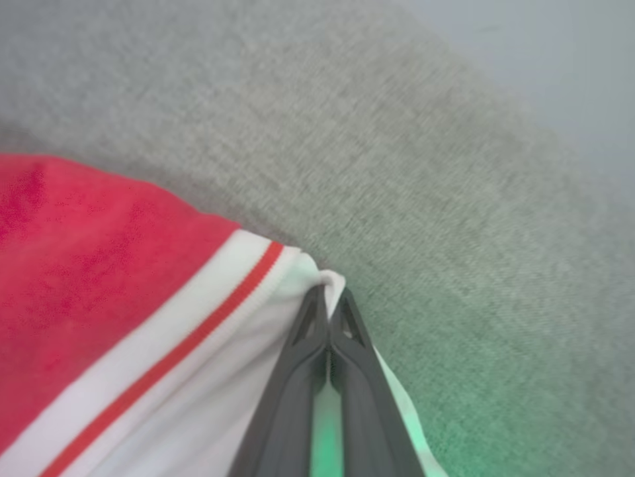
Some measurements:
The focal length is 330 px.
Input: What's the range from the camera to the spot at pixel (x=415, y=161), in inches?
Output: 4.5 in
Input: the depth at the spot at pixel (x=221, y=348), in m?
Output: 0.084 m
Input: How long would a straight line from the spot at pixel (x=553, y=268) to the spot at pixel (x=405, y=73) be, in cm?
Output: 8.9 cm
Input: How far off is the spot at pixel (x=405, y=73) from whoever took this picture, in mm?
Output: 121 mm
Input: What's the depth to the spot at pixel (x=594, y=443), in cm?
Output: 10.3 cm
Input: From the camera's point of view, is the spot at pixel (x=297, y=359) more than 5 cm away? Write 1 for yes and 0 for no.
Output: 1
